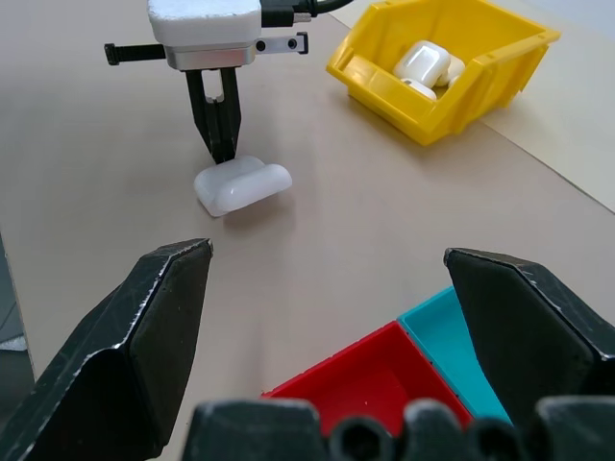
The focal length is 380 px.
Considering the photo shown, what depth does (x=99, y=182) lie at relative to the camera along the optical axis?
0.26 meters

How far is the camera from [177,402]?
72mm

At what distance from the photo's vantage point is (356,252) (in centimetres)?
24.4

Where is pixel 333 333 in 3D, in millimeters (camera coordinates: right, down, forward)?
(17, 56, 205)

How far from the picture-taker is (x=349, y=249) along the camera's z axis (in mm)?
245

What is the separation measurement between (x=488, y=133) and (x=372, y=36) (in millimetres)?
141

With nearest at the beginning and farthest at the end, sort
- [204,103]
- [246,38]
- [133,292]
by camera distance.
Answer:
[133,292], [246,38], [204,103]

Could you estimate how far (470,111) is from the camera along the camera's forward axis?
31.1 cm

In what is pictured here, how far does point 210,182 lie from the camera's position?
24.9 cm

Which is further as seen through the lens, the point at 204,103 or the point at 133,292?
the point at 204,103

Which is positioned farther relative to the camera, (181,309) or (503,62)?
(503,62)

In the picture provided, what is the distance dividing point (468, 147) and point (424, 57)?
0.10m

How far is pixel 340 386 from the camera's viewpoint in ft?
0.58

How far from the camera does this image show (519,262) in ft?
0.25

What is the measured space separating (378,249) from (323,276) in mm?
44

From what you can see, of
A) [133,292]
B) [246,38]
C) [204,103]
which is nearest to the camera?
[133,292]

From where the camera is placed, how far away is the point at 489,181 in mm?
307

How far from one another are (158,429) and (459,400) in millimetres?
128

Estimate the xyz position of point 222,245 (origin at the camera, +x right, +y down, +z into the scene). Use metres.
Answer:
(-0.049, 0.009, 0.234)

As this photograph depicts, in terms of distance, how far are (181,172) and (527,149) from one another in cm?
30.5

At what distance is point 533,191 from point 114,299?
0.33m

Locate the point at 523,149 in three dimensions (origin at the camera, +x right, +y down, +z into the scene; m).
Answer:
(0.204, -0.075, 0.344)
